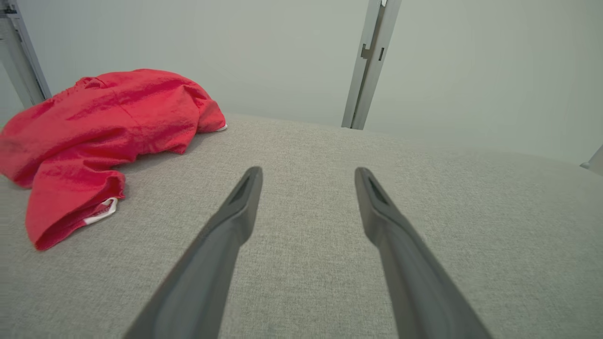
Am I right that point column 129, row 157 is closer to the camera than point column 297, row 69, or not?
Yes.
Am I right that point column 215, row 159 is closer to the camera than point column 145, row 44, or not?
Yes.
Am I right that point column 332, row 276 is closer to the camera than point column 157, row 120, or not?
Yes.
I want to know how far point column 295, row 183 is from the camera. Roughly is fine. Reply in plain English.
11 inches or so.
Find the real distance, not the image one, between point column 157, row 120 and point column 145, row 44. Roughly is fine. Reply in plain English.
Around 21 inches, point to point.
